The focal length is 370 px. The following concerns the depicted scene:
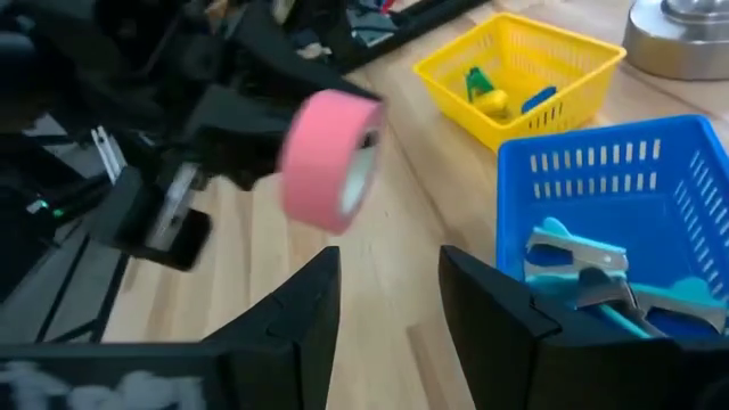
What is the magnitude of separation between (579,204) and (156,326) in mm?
399

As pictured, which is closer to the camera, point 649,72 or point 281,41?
point 281,41

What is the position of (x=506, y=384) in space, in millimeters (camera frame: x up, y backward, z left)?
(-34, -69, -27)

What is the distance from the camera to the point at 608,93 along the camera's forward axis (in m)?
0.327

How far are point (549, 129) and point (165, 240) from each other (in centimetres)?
28.0

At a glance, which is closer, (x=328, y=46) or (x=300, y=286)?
(x=300, y=286)

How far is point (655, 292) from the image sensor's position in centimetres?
19.4

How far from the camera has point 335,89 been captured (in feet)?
0.562

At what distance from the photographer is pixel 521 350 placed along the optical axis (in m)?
0.063

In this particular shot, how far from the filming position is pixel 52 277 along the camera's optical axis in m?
2.325

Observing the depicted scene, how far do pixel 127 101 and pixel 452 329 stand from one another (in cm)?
18.0

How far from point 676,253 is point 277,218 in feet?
1.104

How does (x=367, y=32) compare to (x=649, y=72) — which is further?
(x=367, y=32)

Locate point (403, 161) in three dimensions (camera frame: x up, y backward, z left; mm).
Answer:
(43, -380, -42)

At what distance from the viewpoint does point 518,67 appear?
382 mm

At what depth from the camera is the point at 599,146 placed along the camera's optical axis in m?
0.239

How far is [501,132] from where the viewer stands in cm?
27.7

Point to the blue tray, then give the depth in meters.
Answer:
(638, 228), 0.239 meters
